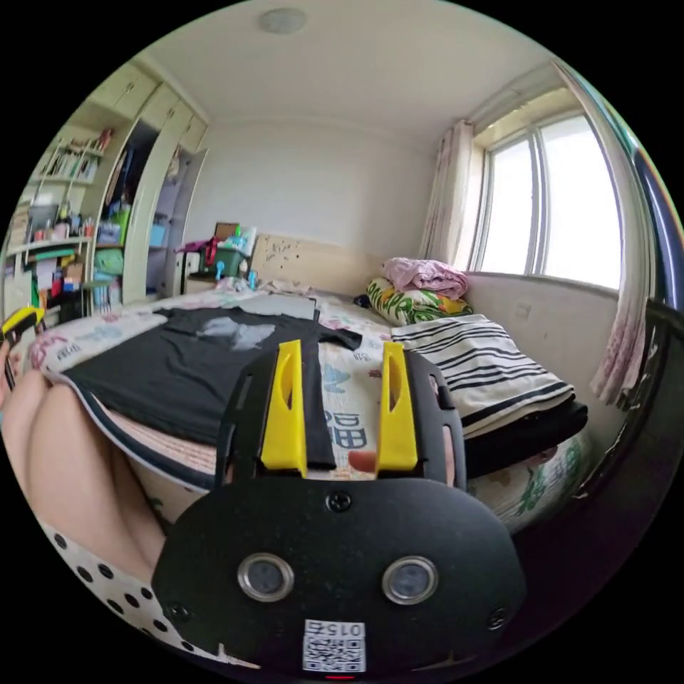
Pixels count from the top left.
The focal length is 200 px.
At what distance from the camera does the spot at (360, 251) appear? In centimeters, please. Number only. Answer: 304.4
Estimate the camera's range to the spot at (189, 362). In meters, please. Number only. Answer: 0.523
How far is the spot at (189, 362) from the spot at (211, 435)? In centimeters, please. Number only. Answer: 32.1
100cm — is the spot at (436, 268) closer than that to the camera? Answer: no
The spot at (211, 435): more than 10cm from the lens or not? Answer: yes
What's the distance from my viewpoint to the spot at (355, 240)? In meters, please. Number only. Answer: 2.981
